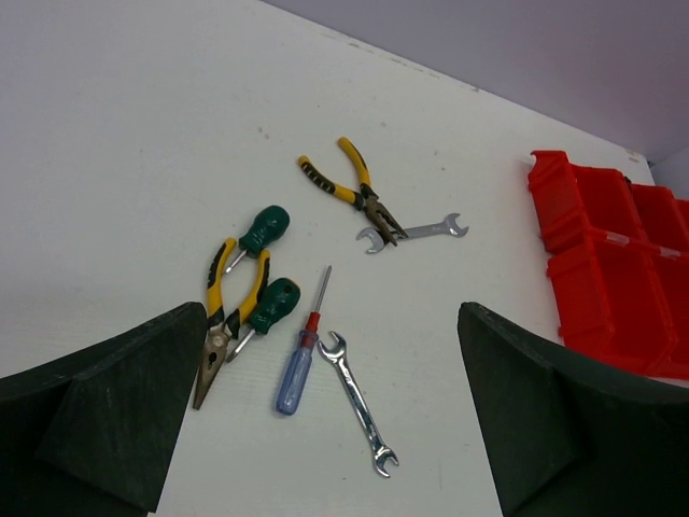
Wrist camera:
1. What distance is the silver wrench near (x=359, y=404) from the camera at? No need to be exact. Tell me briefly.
Somewhere near 0.42 m.
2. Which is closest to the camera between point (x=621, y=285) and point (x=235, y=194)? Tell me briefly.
Point (x=235, y=194) is closest.
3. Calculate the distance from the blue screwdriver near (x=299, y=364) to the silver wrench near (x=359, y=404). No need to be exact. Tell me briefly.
I'd say 0.07 m.
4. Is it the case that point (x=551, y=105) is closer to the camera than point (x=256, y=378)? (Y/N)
N.
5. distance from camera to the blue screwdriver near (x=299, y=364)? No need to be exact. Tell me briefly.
Roughly 0.40 m from the viewpoint.
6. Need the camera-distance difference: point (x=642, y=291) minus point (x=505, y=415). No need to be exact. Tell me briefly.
Just about 0.47 m.
